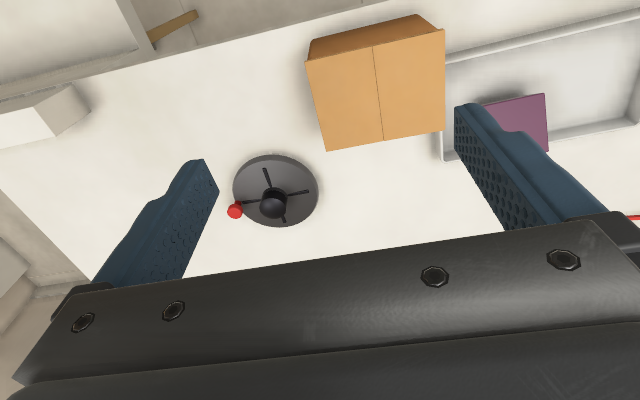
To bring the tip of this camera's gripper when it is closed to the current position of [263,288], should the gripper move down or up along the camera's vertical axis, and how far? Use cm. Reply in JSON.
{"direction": "down", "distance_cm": 3.9}

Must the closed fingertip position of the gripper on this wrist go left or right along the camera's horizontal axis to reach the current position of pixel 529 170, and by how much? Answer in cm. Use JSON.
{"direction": "right", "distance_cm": 5.6}

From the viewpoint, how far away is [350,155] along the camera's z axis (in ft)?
2.10

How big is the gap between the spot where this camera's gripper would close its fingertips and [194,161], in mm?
60

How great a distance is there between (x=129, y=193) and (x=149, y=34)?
1.405 ft

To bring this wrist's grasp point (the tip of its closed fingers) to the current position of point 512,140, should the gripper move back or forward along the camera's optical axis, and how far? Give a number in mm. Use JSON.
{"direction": "back", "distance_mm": 45}

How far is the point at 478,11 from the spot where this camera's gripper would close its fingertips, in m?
0.48

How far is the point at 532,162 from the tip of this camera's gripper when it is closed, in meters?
0.08

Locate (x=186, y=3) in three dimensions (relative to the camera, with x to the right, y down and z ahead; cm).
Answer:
(-45.4, -66.9, 113.7)

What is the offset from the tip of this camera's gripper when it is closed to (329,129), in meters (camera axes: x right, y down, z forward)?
(0.011, -0.078, 0.319)

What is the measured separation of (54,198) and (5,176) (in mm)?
93

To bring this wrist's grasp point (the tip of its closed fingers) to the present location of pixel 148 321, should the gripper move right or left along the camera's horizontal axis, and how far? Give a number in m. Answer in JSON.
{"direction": "left", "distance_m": 0.036}

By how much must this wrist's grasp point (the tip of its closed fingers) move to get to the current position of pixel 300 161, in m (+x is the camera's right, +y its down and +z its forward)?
(-0.041, -0.054, 0.498)

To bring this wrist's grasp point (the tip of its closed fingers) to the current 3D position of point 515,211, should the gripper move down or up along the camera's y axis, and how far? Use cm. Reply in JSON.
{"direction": "down", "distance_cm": 2.5}

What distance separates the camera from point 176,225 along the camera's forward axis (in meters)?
0.12

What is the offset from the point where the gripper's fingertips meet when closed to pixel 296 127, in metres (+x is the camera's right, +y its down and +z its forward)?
(-0.045, -0.110, 0.455)

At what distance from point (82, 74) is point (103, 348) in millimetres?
751

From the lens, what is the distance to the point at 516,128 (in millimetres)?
512

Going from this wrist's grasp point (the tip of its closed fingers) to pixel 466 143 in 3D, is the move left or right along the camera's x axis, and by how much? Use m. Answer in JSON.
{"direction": "right", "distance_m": 0.054}

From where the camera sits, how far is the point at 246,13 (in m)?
1.15
